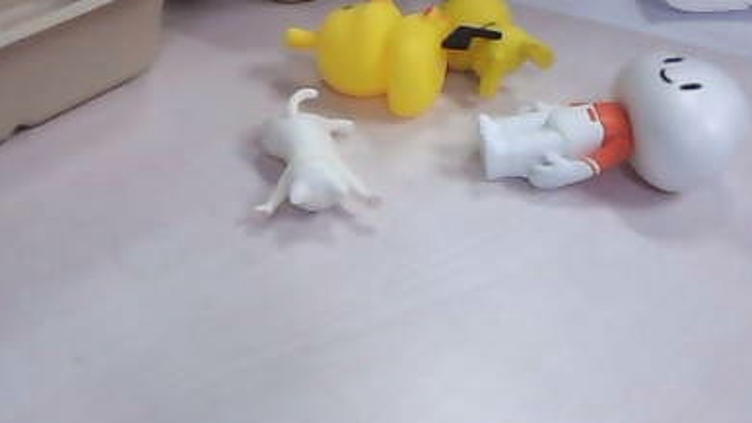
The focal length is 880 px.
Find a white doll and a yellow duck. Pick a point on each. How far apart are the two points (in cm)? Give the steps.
White doll: at (313, 181), depth ≈ 30.1 cm
Yellow duck: at (376, 49), depth ≈ 32.9 cm
Gap in the image plane ≈ 5.7 cm
Depth gap = 32.9 - 30.1 = 2.8 cm
Straight-line distance = √(gap in the image plane² + depth gap²) = √(5.7² + 2.8²) = 6.4 cm
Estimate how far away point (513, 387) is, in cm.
24.3
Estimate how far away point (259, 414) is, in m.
0.236
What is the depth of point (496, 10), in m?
0.339
